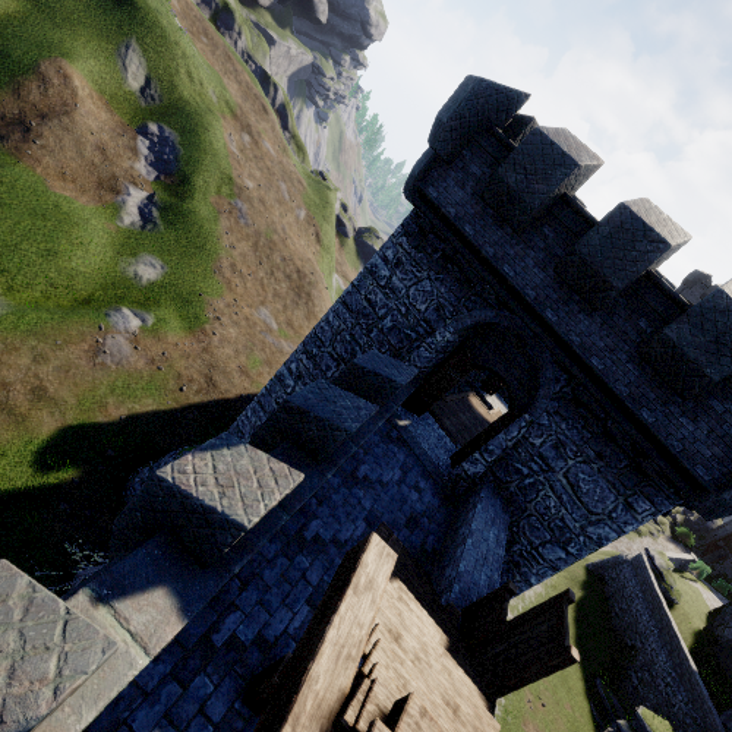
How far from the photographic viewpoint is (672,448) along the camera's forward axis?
9.77 metres

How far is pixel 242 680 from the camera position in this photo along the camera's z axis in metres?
5.84

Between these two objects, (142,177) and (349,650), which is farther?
(142,177)

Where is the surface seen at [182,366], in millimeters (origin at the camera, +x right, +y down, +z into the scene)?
(-9520, 69, 24111)

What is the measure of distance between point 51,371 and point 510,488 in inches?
747

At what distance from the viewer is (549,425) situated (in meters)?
11.5

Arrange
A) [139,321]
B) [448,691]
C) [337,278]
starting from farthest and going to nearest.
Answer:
[337,278] > [139,321] > [448,691]

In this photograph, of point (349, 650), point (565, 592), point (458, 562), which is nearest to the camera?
point (349, 650)

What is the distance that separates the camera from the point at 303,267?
126 ft

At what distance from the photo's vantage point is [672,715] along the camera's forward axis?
83.7ft

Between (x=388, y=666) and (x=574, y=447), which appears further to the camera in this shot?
(x=574, y=447)

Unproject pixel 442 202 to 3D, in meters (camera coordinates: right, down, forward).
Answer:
(1.97, -4.20, 12.32)

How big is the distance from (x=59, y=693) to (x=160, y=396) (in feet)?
67.3

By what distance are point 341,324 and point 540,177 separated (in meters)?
6.79

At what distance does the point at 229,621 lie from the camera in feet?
20.6

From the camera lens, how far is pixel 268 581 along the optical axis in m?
7.08

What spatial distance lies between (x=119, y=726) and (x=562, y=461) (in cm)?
1004

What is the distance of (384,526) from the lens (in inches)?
372

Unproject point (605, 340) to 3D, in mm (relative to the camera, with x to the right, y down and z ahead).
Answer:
(5267, -549, 10432)

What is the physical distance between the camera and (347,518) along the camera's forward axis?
30.4 ft

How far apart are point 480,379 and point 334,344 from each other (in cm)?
890

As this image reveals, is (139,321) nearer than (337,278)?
Yes

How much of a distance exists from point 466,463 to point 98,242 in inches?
992
